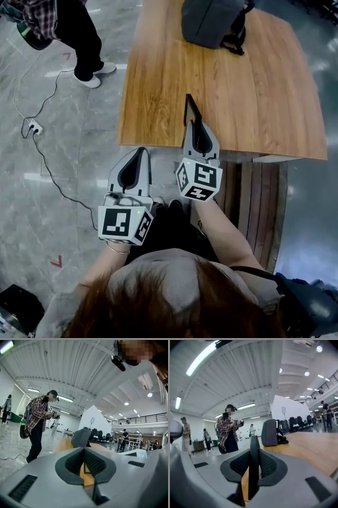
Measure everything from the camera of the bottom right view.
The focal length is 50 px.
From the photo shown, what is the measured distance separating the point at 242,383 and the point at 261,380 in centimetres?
83.6

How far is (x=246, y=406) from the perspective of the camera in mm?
3126

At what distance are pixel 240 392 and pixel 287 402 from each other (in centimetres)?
346.7

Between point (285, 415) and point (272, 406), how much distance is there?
1173 mm

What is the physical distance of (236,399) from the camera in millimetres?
2454

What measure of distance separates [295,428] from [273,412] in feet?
6.061

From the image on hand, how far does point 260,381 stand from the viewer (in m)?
1.798

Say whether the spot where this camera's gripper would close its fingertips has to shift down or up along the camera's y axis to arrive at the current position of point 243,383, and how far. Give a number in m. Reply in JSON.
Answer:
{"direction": "up", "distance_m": 1.811}

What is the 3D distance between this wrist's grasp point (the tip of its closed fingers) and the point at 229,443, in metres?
0.996

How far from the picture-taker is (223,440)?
0.842 m

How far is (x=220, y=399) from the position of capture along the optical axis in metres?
2.399

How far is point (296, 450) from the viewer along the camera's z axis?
0.270 metres

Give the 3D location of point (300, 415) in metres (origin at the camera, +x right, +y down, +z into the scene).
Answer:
(3.613, -0.718, 3.009)

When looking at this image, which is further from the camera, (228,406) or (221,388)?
(221,388)

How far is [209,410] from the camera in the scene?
112.44 inches

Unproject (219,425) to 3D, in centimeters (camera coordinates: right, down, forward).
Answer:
(-67.6, 3.4, 85.5)

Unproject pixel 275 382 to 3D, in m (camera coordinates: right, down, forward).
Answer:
(0.880, -1.717, 1.593)

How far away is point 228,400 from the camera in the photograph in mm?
2505

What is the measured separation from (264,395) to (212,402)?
322.9cm

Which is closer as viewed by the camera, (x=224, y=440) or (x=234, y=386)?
(x=224, y=440)

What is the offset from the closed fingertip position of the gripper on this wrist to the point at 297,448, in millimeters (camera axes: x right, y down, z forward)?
(339, 135, 172)

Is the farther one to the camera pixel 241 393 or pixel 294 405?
pixel 294 405

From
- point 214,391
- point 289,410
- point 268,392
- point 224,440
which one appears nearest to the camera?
point 224,440

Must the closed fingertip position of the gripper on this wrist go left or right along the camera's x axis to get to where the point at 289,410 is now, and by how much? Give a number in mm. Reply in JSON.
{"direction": "right", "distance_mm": 2662}

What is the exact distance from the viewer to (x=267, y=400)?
10.836 feet

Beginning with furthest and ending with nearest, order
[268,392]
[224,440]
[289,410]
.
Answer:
[289,410] > [268,392] > [224,440]

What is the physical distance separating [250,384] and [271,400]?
1.860 metres
